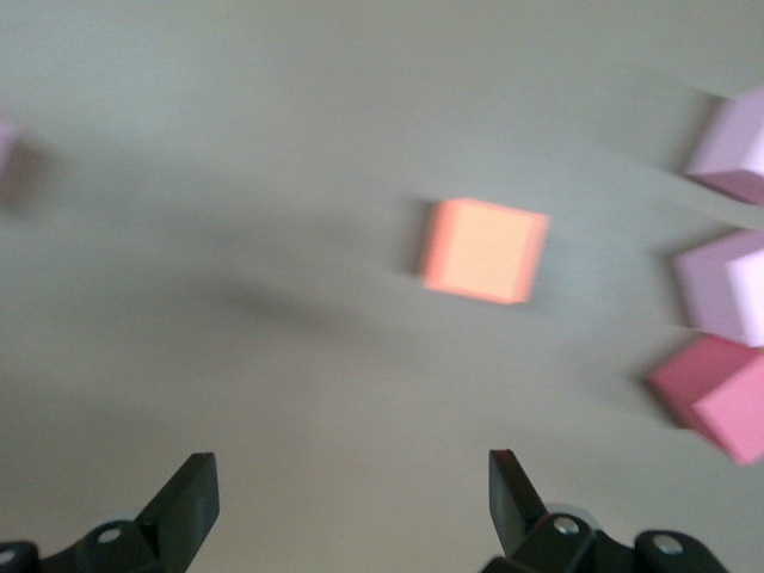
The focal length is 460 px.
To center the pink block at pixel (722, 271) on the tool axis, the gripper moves 25 centimetres right and 5 centimetres up.
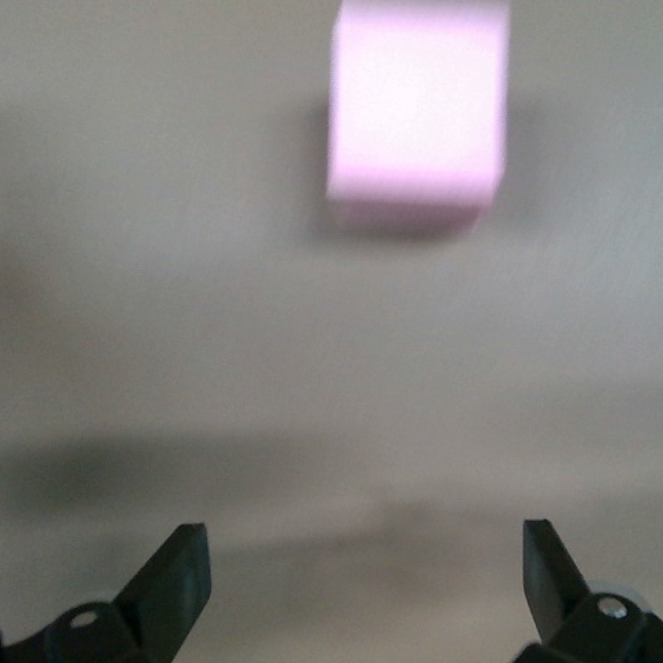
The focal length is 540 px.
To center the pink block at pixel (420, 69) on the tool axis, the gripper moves 2 centimetres right and 15 centimetres up.
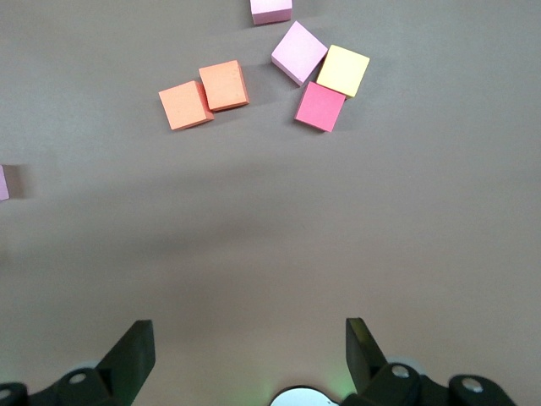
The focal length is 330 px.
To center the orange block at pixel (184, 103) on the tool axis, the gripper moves 12 centimetres left and 18 centimetres up.
